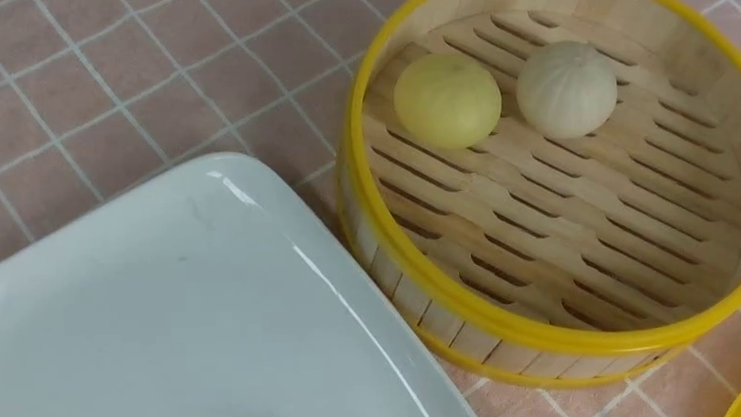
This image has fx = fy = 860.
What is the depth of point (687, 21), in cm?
47.2
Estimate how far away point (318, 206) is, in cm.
47.9
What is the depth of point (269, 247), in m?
0.46
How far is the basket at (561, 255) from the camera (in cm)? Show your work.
Real span ≈ 23.2 cm
Edges: (392, 299), (720, 35)
Span in the image = √((720 − 392)² + (299 − 35)²) = 421 px
Distance from the camera = focal length × real span / span in the image = 860 × 23.2 / 421 = 47.4 cm
